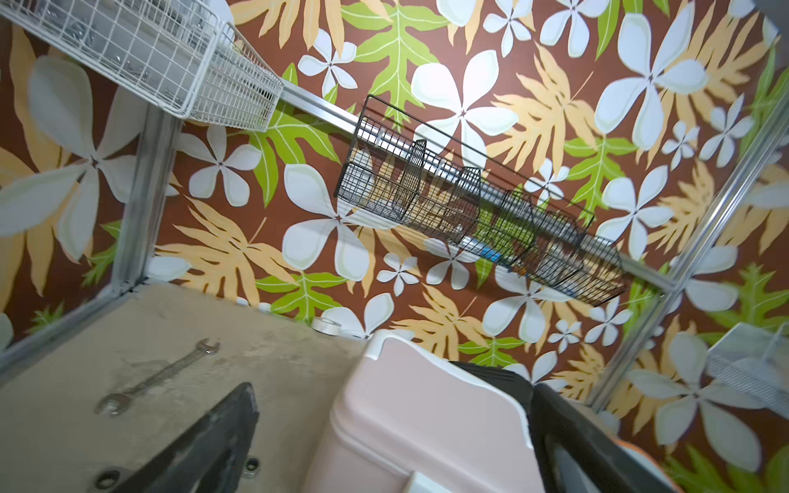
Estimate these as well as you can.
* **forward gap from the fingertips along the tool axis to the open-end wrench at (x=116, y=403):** 13.7 cm.
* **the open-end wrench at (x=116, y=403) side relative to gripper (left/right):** Left.
